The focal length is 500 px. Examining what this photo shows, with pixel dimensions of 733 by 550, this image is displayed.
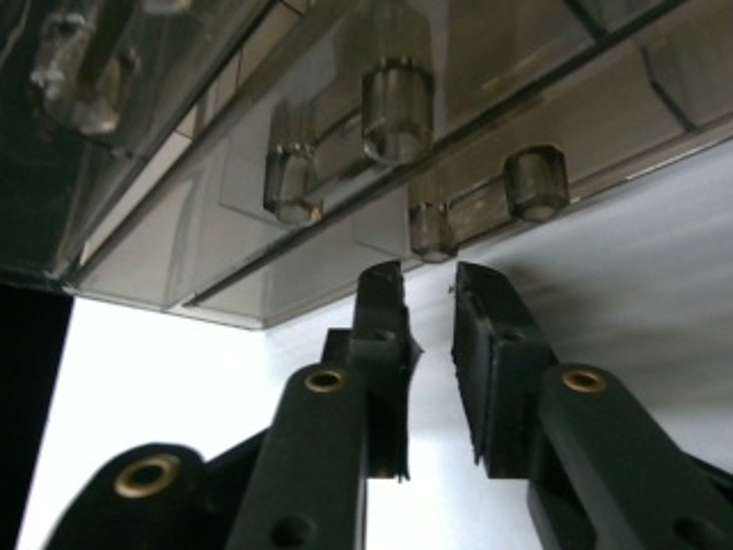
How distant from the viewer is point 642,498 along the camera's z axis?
0.149 ft

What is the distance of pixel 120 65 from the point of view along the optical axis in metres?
0.065

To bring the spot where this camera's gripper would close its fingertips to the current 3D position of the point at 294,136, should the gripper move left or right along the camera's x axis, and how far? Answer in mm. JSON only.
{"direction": "left", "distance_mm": 25}

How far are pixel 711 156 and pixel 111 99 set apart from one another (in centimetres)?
9.6

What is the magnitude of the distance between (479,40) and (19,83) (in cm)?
6.5

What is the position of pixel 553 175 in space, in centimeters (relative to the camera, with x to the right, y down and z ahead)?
(3.2, -1.7, 8.5)

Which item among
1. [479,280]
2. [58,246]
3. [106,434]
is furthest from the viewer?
[106,434]

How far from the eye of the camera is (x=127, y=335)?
1.099 ft

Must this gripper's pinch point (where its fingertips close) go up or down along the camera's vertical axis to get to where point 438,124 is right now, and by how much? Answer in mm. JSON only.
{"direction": "up", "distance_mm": 30}

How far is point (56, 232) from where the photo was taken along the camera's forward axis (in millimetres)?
117

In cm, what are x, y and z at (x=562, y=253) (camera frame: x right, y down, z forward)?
(4.1, -0.5, 10.3)

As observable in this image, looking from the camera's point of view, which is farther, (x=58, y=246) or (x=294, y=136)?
(x=58, y=246)

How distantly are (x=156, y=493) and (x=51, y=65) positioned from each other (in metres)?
0.052

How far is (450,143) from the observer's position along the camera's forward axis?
0.075 m

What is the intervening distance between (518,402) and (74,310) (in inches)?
20.35

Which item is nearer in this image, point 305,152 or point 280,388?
point 305,152

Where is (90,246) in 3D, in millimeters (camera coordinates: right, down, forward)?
(-65, -7, 120)

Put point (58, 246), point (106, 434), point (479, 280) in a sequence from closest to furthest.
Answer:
point (479, 280) → point (58, 246) → point (106, 434)

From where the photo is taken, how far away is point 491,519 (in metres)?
0.101

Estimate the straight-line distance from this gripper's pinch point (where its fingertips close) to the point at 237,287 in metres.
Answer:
0.052

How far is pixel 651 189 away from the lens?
9.1cm

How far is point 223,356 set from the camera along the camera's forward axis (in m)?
0.215

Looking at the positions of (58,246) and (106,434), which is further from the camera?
(106,434)

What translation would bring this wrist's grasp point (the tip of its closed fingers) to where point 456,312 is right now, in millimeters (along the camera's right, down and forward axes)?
(3, 0, -23)

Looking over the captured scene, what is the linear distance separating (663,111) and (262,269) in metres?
0.085

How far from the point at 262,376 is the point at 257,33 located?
14.3cm

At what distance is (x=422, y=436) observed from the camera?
12.1 centimetres
